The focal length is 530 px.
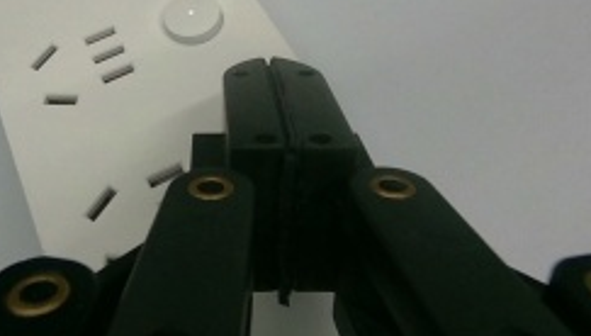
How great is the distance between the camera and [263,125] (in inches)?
3.40

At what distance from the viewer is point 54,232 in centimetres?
10.4

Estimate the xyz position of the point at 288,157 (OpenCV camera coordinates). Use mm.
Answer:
(-1, -2, 82)

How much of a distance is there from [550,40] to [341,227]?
11.8 centimetres

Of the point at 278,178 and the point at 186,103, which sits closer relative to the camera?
the point at 278,178

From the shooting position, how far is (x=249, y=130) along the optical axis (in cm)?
8.5

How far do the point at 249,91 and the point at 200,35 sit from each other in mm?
37

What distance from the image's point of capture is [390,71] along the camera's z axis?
160mm

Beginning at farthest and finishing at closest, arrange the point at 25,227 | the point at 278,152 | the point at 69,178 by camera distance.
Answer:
the point at 25,227
the point at 69,178
the point at 278,152

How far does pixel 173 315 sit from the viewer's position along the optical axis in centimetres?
5.5

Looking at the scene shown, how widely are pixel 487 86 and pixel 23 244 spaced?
0.447ft

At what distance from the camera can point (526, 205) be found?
5.63 inches

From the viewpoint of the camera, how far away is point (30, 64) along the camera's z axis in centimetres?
12.2

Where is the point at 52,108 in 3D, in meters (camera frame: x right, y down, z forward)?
(-0.057, -0.014, 0.117)

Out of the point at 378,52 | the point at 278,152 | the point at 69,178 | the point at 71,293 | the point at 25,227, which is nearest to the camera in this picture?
the point at 71,293

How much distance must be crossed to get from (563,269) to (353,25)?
11.5 cm

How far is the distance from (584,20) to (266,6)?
0.321 feet

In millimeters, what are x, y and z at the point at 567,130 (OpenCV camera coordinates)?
(73, -11, 153)

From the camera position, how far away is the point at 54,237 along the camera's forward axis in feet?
0.340

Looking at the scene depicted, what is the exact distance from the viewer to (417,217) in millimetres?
73

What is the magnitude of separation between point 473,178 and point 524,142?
1.9 cm

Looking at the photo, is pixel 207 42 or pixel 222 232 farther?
pixel 207 42

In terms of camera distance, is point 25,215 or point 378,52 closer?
point 25,215
